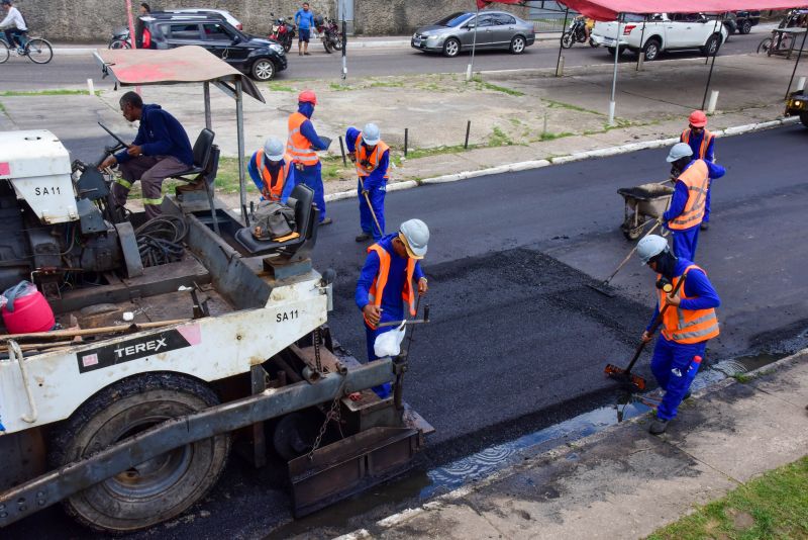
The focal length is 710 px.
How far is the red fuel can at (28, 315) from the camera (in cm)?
404.3
